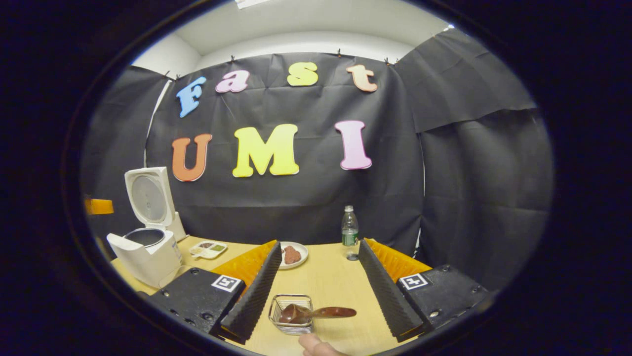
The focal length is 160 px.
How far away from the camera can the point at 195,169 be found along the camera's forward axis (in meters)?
0.706

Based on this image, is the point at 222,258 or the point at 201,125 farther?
the point at 201,125

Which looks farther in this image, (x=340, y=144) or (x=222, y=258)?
(x=340, y=144)

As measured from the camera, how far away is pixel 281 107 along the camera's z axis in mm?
807

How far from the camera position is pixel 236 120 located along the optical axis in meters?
0.763

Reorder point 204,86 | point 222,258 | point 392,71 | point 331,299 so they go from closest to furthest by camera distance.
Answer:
point 331,299 → point 222,258 → point 204,86 → point 392,71

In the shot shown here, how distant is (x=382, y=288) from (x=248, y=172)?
2.697ft

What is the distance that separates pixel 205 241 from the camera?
0.600m

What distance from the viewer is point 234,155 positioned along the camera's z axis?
30.18 inches

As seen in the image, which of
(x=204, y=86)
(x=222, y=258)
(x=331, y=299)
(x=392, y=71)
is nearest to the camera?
(x=331, y=299)

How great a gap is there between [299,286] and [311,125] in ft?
2.732

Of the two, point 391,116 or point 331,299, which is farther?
point 391,116

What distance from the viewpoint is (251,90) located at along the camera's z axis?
30.25 inches

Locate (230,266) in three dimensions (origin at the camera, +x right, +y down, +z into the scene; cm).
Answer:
(-6.6, 7.3, 8.9)

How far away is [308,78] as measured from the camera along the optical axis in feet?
2.660

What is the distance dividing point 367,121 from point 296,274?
912mm

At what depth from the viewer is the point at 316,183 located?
32.23 inches

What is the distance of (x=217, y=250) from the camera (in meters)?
0.525

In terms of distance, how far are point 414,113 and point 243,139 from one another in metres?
1.083

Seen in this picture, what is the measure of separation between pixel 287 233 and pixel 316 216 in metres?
0.191

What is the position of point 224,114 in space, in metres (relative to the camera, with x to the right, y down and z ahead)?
(-0.549, -0.446, 0.746)

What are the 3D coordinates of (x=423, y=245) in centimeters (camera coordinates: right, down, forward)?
(67.6, 46.8, 75.9)

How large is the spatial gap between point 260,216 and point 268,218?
44 millimetres
